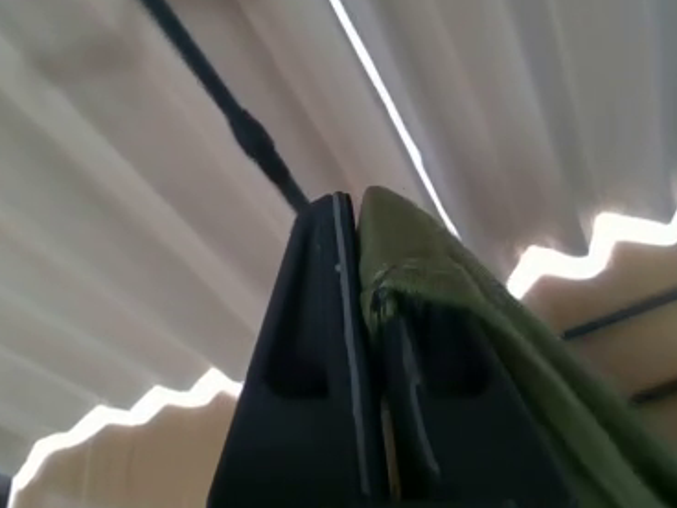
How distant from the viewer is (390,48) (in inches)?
34.59

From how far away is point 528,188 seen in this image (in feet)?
3.895

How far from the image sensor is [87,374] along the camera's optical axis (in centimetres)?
146.9

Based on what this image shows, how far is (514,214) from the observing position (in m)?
1.253

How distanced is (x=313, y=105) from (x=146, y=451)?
1.092m

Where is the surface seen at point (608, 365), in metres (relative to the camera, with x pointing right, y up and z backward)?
(0.517, -0.214, -1.205)

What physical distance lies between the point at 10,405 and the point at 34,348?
28.7cm

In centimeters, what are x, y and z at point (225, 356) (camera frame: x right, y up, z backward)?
(-28.4, -25.0, -149.7)

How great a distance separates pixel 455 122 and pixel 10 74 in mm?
694

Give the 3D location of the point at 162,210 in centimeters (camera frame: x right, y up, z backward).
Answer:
(-31.7, 7.9, -106.9)

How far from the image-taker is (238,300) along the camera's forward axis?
134.3cm

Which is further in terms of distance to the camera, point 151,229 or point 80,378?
point 80,378

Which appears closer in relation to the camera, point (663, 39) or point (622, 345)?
point (663, 39)

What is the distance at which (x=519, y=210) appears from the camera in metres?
1.246

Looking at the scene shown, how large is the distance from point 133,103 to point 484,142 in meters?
0.597

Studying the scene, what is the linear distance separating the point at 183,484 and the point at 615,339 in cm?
105.6

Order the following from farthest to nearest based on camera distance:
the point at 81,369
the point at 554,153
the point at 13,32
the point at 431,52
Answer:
the point at 81,369 → the point at 554,153 → the point at 431,52 → the point at 13,32

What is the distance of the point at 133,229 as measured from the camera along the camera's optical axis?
3.772 ft

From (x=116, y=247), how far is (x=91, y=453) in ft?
2.670

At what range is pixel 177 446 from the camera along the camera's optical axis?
1.574 m

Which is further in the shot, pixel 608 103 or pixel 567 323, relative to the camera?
pixel 567 323

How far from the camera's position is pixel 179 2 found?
79.4 cm

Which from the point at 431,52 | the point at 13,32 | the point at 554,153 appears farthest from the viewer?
the point at 554,153
